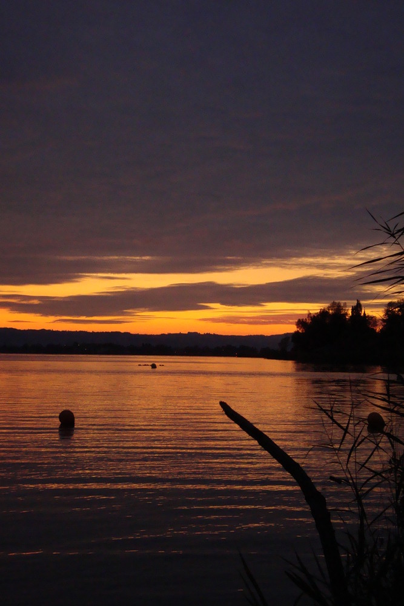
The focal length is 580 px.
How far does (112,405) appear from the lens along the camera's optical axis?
39562 mm

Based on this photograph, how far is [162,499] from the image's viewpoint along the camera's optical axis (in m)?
14.4

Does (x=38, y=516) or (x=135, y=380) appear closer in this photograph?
(x=38, y=516)

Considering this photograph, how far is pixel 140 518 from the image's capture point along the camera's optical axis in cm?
1277

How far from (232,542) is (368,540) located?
103 inches

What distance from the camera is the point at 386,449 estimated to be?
21562 mm

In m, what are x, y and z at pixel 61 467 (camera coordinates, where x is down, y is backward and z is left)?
(5.20, -18.23, 4.45)

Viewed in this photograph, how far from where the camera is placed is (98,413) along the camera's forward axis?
1359 inches

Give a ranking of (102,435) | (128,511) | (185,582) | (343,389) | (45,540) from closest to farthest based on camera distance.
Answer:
(185,582) < (45,540) < (128,511) < (102,435) < (343,389)

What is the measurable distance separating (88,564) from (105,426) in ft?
62.1

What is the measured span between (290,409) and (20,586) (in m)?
30.0

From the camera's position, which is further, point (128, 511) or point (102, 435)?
point (102, 435)

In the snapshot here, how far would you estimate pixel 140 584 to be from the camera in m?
9.34

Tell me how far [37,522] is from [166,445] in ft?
35.0

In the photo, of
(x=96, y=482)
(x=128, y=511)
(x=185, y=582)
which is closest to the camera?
(x=185, y=582)

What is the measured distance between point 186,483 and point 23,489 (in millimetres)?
4407

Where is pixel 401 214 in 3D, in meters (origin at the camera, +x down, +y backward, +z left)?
(-0.92, -5.98, -2.07)

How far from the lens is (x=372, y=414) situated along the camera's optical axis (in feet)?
91.8

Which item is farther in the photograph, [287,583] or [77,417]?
[77,417]

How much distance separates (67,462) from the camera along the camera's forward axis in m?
19.0

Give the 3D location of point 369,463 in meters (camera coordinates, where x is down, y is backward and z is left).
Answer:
(5.35, -19.23, -5.58)

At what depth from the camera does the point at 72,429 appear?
2744 centimetres

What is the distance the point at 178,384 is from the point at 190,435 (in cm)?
4170
